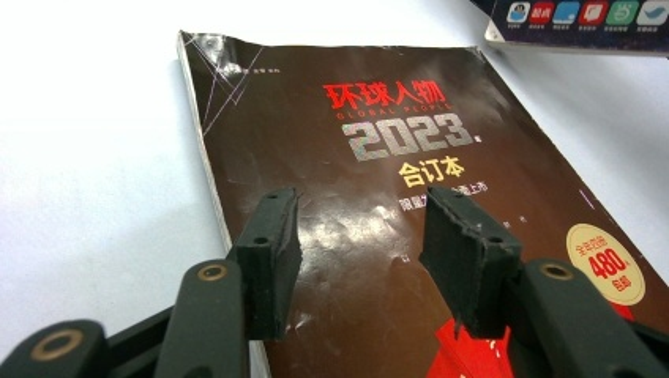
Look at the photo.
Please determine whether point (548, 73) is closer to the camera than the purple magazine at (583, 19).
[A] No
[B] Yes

A

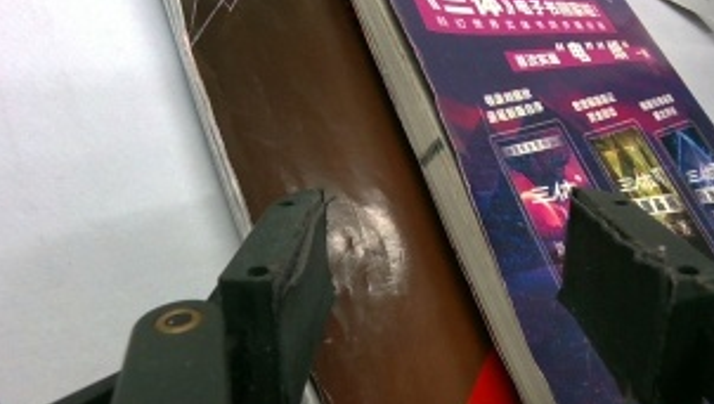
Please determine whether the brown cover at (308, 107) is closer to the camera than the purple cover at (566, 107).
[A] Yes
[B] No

A

